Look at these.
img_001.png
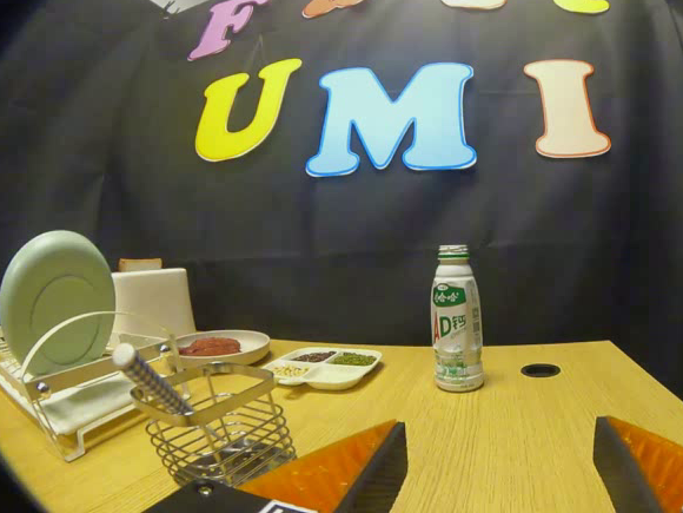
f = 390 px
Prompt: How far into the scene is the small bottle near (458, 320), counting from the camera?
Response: 16.5 inches, roughly.

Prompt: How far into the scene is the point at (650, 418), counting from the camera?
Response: 9.3 inches from the camera.

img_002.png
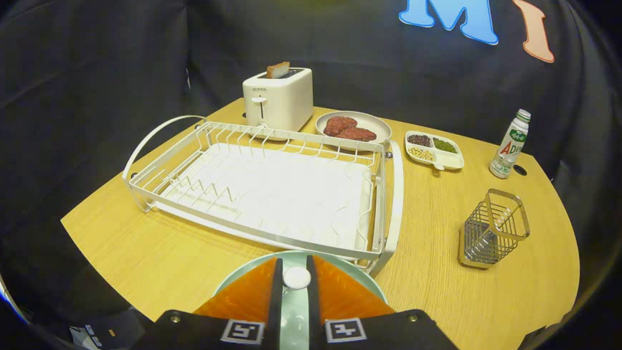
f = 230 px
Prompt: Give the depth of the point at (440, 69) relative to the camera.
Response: Approximately 23.2 inches.

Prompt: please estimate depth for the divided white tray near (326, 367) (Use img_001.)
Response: 21.5 inches, roughly.

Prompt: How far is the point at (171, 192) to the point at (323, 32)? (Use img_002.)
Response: It comes to 27.0 inches.

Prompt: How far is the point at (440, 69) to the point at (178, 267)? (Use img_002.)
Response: It comes to 33.9 inches.

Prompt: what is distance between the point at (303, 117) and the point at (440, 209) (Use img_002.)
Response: I get 16.7 inches.

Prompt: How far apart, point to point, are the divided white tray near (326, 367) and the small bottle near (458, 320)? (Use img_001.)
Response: approx 8.9 inches

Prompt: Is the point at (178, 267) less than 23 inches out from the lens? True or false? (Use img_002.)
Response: true

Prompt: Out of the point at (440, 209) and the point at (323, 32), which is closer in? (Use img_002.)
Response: That would be the point at (440, 209).

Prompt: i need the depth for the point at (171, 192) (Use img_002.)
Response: About 15.8 inches from the camera.

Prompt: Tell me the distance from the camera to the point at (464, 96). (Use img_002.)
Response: Roughly 24.2 inches from the viewpoint.

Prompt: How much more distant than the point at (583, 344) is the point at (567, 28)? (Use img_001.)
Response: That's about 4.9 inches.

